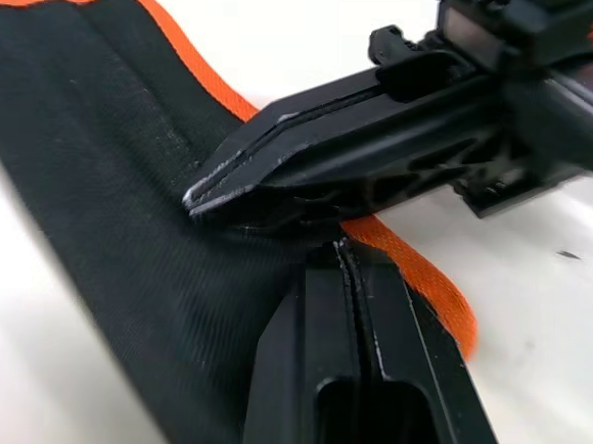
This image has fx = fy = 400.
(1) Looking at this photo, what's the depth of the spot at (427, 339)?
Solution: 6.3 cm
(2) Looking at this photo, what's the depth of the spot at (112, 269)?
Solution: 9.1 cm
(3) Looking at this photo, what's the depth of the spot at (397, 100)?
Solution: 9.0 cm
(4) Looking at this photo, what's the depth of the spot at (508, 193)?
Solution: 10.6 cm
